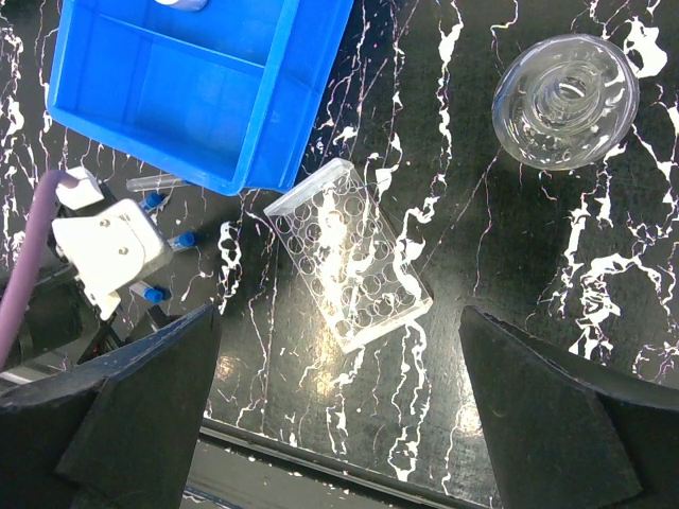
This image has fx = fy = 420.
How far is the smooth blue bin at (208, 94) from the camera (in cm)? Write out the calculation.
True size ≈ 21.9 cm
Edges: (49, 97), (320, 97)
Size in the image = 320 - 49 = 271 px
Distance from the camera = focal length * true size / size in the image = 420 * 21.9 / 271 = 33.9 cm
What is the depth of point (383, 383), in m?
0.353
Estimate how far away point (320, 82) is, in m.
0.330
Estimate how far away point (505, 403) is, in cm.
10.6
